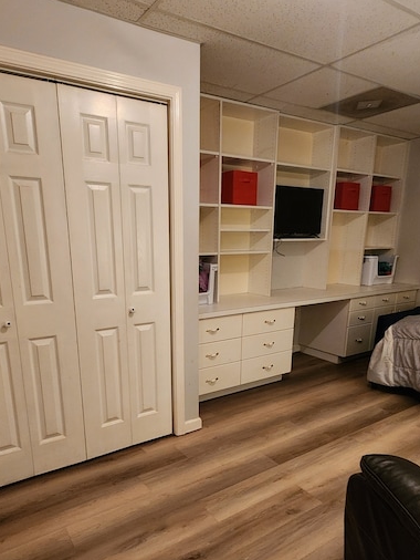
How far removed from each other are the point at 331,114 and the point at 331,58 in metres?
1.15

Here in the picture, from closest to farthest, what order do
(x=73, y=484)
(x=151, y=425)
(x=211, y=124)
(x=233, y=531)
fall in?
(x=233, y=531) < (x=73, y=484) < (x=151, y=425) < (x=211, y=124)

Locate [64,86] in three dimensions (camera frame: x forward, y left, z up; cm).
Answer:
(197, 72, 90)

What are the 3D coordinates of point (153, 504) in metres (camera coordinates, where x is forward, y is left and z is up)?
(1.75, 0.30, -1.17)

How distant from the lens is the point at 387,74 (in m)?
2.87

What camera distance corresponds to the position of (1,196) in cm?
181

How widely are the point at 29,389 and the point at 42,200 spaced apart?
98 cm

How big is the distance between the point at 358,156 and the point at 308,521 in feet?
12.3

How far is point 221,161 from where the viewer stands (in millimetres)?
3229

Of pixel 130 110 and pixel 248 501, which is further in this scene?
pixel 130 110

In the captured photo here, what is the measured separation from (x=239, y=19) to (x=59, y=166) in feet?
3.80

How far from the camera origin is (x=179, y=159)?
231 cm

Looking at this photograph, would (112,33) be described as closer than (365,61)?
Yes

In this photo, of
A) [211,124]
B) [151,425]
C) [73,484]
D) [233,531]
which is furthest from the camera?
[211,124]

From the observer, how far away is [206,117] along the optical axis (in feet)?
10.3

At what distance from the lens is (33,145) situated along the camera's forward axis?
189 cm

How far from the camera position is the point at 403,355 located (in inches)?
125

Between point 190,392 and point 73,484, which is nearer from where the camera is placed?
point 73,484

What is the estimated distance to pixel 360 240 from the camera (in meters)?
4.28

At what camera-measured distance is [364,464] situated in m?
1.24

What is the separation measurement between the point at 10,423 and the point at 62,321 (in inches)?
23.9

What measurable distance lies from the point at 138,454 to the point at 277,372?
5.06 feet

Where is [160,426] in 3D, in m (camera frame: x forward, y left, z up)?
(2.38, 0.34, -1.01)
